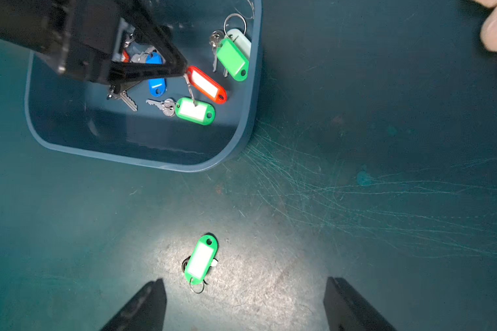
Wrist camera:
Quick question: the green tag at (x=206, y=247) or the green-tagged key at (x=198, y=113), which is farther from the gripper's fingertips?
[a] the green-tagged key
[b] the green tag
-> a
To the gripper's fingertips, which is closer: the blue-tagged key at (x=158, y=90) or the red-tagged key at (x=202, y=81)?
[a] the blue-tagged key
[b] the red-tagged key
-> b
